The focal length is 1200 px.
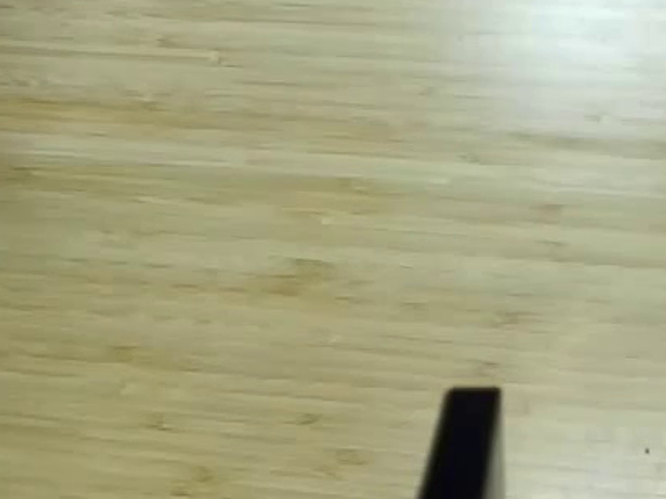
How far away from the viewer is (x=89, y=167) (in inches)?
22.31

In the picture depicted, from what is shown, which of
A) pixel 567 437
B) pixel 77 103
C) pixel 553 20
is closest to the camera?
pixel 553 20

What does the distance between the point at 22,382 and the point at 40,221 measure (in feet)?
0.259

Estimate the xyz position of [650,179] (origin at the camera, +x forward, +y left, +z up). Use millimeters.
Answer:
(480, -129, 29)

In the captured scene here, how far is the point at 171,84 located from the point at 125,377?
138mm

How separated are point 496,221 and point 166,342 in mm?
165

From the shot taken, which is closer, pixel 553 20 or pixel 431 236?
pixel 553 20

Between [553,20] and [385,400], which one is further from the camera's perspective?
[385,400]

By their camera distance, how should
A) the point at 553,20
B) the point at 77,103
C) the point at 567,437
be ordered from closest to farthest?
1. the point at 553,20
2. the point at 567,437
3. the point at 77,103

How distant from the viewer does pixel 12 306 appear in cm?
59.7

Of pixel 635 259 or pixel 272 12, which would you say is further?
pixel 272 12

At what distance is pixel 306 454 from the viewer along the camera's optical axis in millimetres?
563

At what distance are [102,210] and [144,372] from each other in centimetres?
7.6

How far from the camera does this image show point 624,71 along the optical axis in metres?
0.475

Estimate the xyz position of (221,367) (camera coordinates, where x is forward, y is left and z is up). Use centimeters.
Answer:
(56.7, 4.8, -5.4)

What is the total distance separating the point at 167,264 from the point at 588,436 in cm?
20.2

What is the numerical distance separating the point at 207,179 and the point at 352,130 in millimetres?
71

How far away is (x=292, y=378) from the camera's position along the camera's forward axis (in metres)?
0.556

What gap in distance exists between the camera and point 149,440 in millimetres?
589

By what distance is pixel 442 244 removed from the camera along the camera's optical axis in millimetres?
517

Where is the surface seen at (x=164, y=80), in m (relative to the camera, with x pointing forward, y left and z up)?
(0.545, 0.069, 0.072)

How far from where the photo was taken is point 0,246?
1.939 ft

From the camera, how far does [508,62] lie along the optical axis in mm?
490
